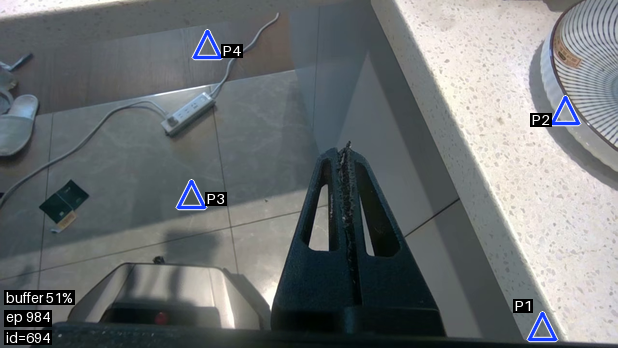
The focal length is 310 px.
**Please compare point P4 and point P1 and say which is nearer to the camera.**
point P1

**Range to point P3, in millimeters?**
1034

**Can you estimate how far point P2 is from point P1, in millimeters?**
145

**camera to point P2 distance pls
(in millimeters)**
215

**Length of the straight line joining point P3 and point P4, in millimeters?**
644

